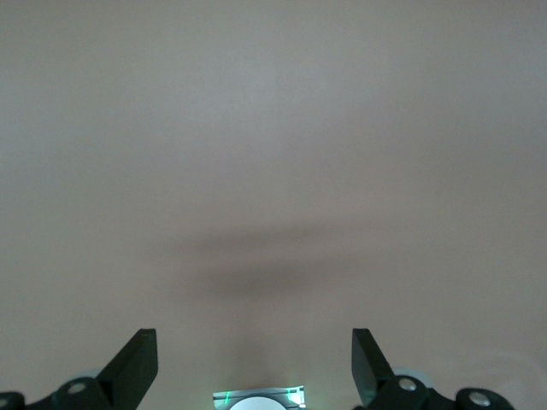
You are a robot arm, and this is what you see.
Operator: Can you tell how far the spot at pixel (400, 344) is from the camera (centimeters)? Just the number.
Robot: 68.9
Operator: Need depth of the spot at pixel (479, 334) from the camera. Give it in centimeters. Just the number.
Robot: 68.9
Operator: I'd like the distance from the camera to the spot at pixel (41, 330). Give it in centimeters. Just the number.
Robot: 66.2
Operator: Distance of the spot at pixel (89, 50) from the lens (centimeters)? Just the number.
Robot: 56.4
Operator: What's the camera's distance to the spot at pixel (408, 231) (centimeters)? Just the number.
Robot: 64.2
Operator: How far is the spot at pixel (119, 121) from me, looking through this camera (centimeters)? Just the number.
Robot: 58.8
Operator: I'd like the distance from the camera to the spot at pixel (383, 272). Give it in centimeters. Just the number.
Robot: 65.6
